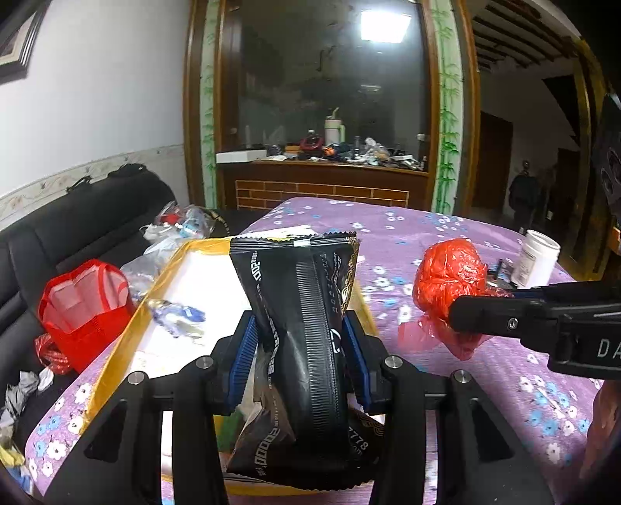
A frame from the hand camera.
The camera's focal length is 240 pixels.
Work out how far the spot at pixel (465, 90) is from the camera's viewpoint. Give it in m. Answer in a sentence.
The spot at pixel (465, 90) appears at a camera distance of 0.869 m.
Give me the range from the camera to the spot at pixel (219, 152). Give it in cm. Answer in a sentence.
The z-distance from the camera to the spot at pixel (219, 152) is 131.5 cm.
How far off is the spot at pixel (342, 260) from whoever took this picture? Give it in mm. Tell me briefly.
The spot at pixel (342, 260) sits 121 mm from the camera.
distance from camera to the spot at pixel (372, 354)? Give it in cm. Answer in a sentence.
The estimated depth of the spot at pixel (372, 354) from the camera is 8.1 cm.
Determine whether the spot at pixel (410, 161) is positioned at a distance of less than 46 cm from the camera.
no
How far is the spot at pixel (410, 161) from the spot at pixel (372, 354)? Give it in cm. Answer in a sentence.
The estimated distance from the spot at pixel (372, 354) to the spot at pixel (410, 161) is 130.8 cm.
